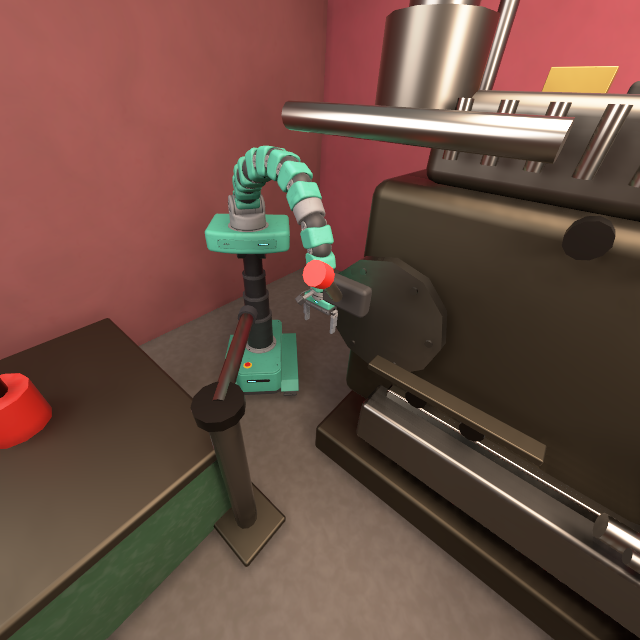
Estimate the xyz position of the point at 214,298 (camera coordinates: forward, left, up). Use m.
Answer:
(2.482, 0.887, 0.181)

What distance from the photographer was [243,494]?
1.048 metres

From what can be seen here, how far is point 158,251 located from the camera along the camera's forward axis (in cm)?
196.0

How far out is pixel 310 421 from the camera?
5.565ft

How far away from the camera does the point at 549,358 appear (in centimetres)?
78.9

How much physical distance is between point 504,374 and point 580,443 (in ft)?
0.868

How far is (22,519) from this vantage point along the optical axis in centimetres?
76.7

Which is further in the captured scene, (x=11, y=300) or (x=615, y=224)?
(x=11, y=300)

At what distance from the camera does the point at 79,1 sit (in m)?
1.266

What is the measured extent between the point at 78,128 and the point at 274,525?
6.686 ft

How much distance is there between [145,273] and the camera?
1953 millimetres

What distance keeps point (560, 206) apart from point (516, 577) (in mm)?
1219

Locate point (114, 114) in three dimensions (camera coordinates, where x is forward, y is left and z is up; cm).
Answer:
(150.5, 104.7, 104.7)

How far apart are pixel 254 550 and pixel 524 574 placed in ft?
3.223

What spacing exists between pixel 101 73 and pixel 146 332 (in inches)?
57.99

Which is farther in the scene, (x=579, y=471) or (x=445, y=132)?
(x=579, y=471)

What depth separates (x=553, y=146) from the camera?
40.3 cm

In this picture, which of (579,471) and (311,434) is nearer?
(579,471)

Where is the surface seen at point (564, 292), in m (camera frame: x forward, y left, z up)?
(0.704, -0.583, 0.066)

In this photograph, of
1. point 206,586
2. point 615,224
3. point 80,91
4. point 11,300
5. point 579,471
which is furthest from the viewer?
point 11,300

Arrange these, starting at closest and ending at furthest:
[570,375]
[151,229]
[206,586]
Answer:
1. [570,375]
2. [206,586]
3. [151,229]

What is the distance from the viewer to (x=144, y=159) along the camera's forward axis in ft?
5.531

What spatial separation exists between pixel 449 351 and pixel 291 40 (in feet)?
7.960
